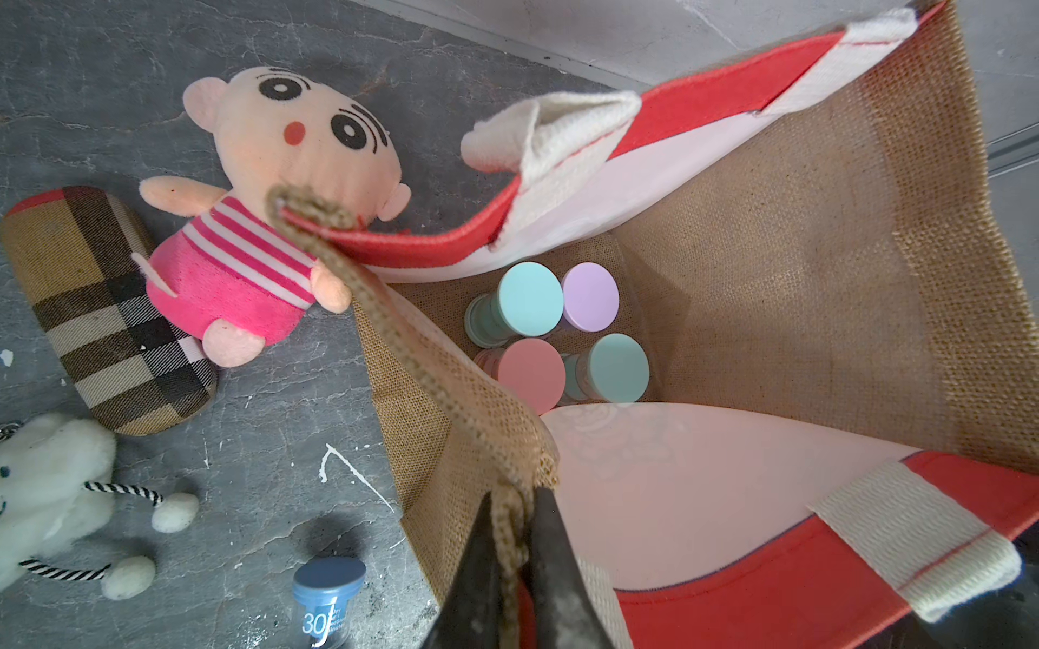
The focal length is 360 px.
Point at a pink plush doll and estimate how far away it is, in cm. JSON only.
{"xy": [236, 285], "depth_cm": 21.9}
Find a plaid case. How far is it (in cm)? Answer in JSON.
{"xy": [142, 372], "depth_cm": 22.4}
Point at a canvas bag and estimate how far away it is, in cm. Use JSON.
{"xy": [824, 298], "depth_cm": 20.0}
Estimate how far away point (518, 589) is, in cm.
7.0
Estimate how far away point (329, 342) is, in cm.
28.7
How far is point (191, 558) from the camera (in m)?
0.243
